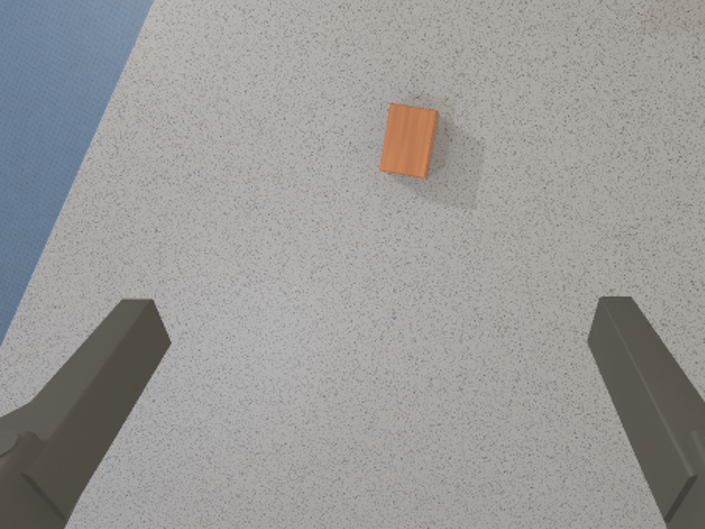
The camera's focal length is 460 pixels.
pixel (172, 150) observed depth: 426 millimetres.
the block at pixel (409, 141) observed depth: 347 millimetres.
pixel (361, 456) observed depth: 429 millimetres.
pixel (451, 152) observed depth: 363 millimetres.
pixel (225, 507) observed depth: 475 millimetres.
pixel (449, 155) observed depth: 364 millimetres.
